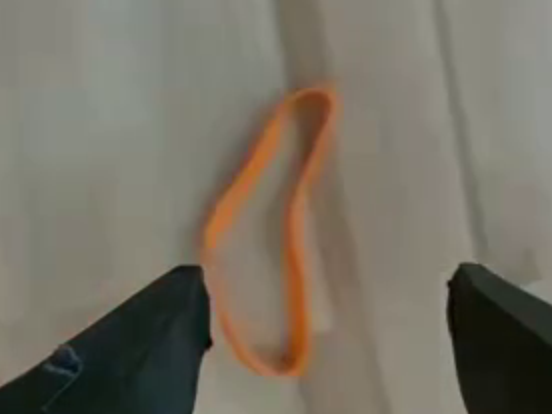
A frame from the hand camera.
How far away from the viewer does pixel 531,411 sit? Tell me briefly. About 8.0 cm from the camera.
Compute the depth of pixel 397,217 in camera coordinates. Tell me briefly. Around 17.9 cm.
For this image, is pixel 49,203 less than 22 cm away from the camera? Yes
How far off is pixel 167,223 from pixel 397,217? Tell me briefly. Somewhere around 6.2 cm.
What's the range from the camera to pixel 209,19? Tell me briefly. 16.9 cm.
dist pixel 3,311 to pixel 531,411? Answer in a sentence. It comes to 13.6 cm.
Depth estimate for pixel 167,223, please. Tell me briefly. Roughly 17.2 cm from the viewpoint.
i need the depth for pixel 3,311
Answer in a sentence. The depth is 17.0 cm.
